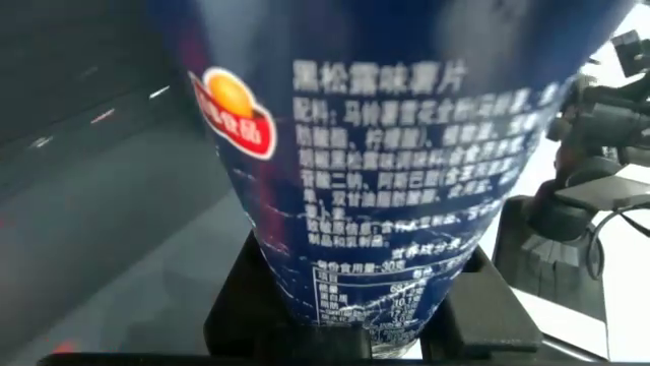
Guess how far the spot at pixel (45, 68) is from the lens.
Around 30.0 centimeters.

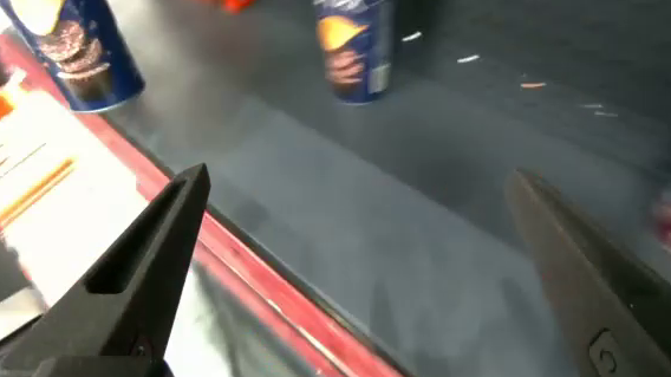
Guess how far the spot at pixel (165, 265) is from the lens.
Around 8.9 centimeters.

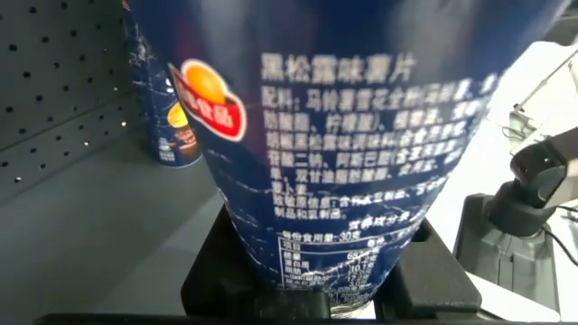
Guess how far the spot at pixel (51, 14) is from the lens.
Around 25.3 centimeters.

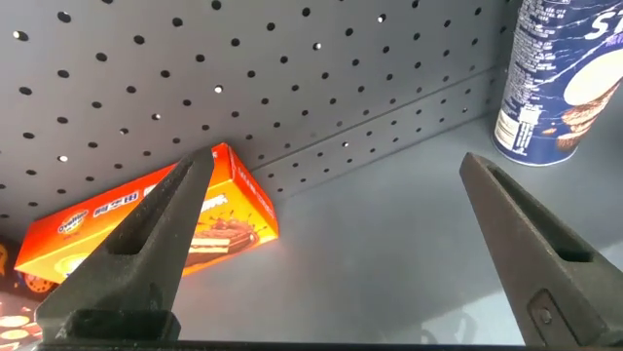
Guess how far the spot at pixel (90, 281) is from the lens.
Around 7.0 centimeters.

